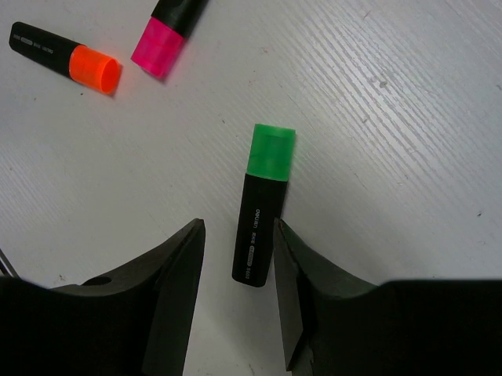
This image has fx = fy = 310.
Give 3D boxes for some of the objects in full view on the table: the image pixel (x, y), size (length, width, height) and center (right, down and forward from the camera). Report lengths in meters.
1. orange highlighter: [87, 66]; [0.106, 0.026, 0.017]; [-0.145, -0.103, 0.237] m

